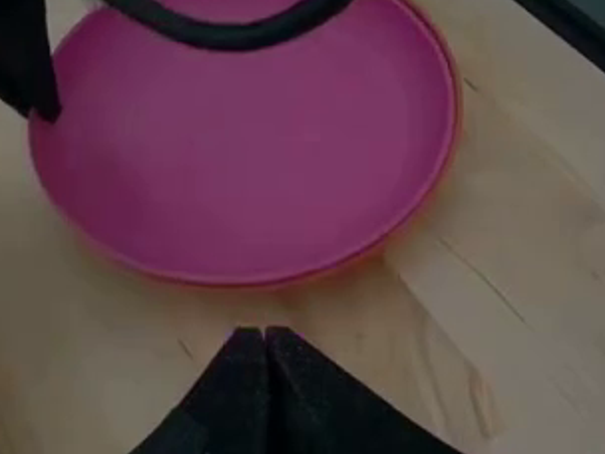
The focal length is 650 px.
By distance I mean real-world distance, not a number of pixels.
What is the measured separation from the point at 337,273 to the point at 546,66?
0.528ft

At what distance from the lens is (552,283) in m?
0.294

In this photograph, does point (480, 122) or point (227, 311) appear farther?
point (480, 122)

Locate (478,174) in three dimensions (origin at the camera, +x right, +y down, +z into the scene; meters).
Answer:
(0.083, -0.025, 0.324)

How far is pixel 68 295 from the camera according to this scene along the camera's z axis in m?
0.297

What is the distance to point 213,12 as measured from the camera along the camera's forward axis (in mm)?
355

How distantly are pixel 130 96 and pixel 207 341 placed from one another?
0.136 meters

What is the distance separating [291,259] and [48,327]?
0.118 m

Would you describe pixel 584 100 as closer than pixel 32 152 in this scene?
No

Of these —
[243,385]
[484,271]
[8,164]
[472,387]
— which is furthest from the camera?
[8,164]

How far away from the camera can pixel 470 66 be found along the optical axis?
0.358 m

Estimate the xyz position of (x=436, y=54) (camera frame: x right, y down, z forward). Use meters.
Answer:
(0.062, -0.081, 0.321)

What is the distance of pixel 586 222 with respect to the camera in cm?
30.9

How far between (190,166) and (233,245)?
2.03 inches

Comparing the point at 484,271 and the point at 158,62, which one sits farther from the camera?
the point at 158,62

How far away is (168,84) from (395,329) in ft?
0.559

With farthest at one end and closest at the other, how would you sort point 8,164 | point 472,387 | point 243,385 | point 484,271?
point 8,164 → point 484,271 → point 472,387 → point 243,385

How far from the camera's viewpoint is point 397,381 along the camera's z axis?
0.899 ft

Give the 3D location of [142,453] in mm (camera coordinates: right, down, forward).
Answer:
(-16, 23, 62)

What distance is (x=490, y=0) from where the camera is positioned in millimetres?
381

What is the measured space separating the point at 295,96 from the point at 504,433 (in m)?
0.185

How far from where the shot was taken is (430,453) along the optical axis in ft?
0.216

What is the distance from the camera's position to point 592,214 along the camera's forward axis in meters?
0.311
